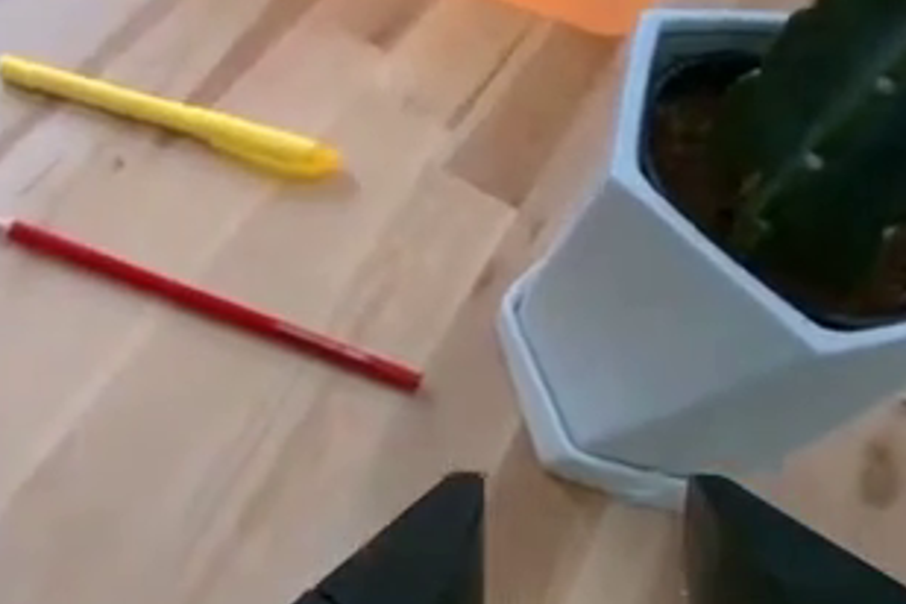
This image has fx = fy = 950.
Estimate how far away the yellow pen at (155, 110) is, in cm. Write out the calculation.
True size ≈ 13.6 cm
Edges: (2, 60), (336, 171)
Apparent size = √((336 - 2)² + (171 - 60)²) = 352 px
Distance from the camera = focal length · true size / apparent size = 950 · 13.6 / 352 = 36.7 cm
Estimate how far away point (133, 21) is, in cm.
40.8
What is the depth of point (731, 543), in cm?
8.9
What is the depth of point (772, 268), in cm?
28.5
